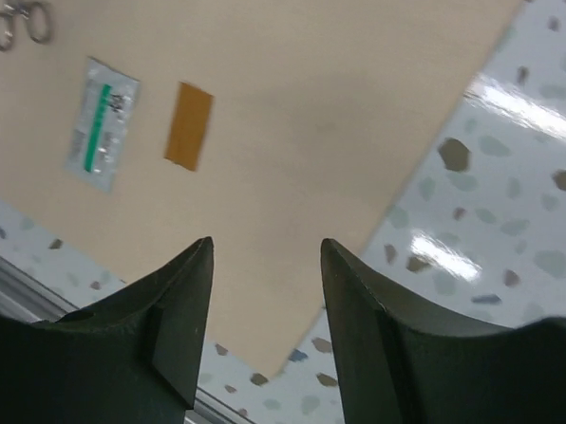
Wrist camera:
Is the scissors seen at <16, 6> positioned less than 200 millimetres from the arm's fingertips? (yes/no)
no
